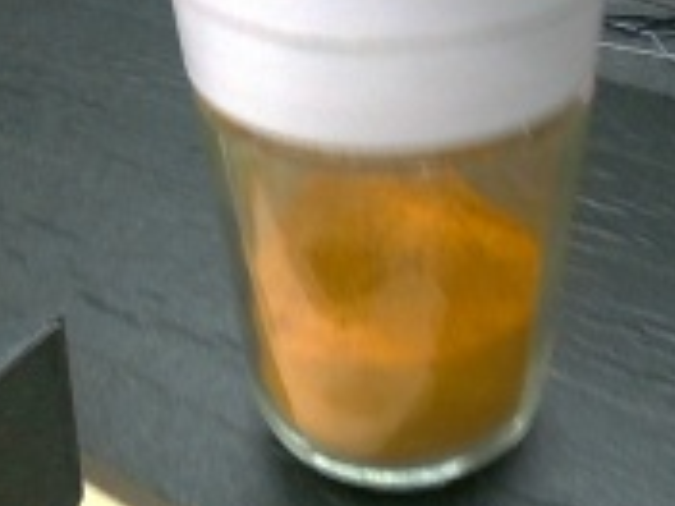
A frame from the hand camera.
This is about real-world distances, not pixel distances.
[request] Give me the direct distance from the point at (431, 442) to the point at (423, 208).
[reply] 5.4cm
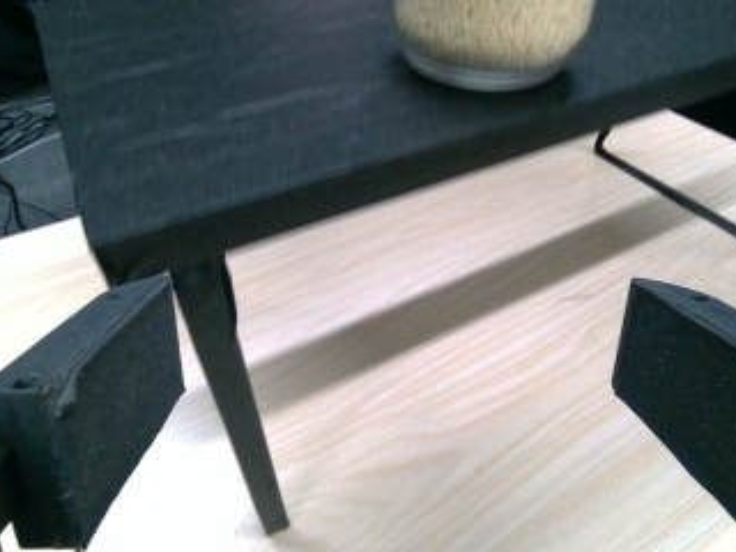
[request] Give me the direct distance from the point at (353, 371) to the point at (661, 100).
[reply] 22.2cm
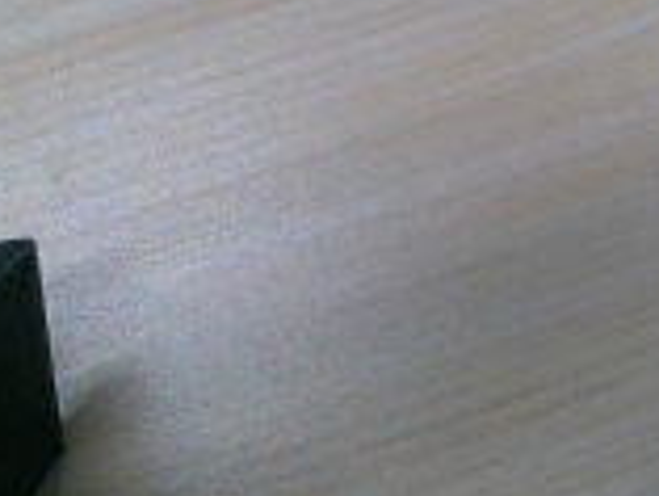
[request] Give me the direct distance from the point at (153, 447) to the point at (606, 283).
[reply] 6.4cm
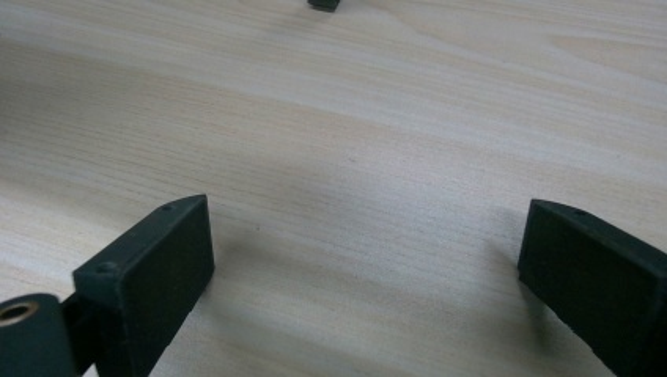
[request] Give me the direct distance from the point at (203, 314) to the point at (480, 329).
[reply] 9.5cm
